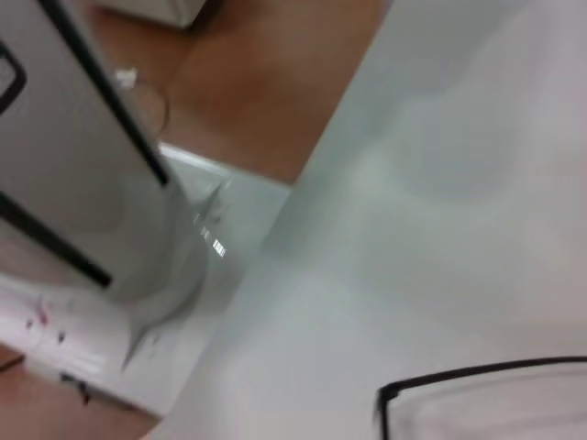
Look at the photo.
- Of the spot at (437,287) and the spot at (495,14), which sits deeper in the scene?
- The spot at (495,14)
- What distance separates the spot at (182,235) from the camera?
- 73.9 cm
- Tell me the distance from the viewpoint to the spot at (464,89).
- 35.6 cm
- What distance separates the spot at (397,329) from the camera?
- 30.2 cm
